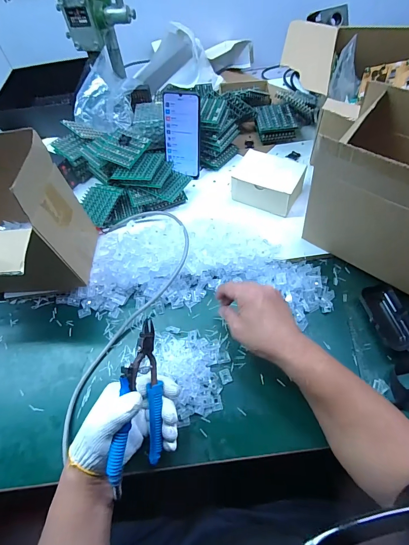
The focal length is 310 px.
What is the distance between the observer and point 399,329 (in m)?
0.488

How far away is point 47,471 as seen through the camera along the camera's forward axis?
0.440 metres

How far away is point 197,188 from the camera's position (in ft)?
2.201

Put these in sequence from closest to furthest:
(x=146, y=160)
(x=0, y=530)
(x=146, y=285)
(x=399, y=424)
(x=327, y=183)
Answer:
(x=399, y=424), (x=327, y=183), (x=146, y=285), (x=146, y=160), (x=0, y=530)

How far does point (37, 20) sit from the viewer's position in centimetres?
79.2

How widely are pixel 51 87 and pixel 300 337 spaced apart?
99.8 centimetres

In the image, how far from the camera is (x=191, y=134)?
2.071 ft

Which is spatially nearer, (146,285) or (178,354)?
(178,354)

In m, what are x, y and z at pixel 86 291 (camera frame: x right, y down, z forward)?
(-0.212, 0.035, 0.560)

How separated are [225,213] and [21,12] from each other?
0.736 metres

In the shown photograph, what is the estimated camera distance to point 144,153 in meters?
0.620

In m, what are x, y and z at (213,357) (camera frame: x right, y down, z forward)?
(0.014, 0.133, 0.490)

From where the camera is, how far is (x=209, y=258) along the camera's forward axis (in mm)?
540

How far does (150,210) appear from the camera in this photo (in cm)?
63.6

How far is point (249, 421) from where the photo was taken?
0.453m

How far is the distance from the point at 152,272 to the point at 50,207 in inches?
7.44

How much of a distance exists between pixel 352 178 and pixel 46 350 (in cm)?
53.6

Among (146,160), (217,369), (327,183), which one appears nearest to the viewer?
(327,183)

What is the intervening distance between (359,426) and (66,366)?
43.2cm

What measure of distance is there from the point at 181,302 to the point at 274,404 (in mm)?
218

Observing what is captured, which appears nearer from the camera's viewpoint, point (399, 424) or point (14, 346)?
point (399, 424)

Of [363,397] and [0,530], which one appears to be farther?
[0,530]

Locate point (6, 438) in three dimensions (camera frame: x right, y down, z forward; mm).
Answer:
(-288, 241, 455)
